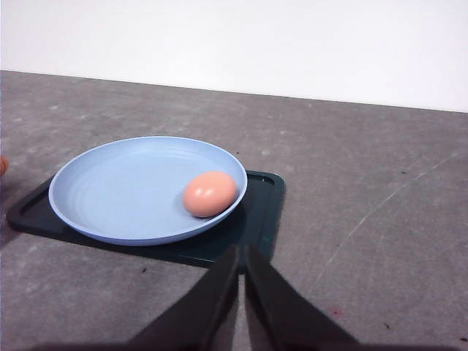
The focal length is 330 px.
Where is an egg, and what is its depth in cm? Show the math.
Location: (210, 193)
Opposite edges: (183, 194), (235, 194)
Apparent span = 235 - 183 = 52 px
Real span ≈ 5.1 cm
Distance from the camera = focal length × real span / apparent span = 330 × 5.1 / 52 = 32.4 cm
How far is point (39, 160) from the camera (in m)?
0.44
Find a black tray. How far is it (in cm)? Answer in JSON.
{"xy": [251, 224], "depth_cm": 33.5}
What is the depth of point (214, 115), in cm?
60.4
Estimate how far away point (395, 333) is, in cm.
24.1
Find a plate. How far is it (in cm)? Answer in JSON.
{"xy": [118, 193], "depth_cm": 36.5}
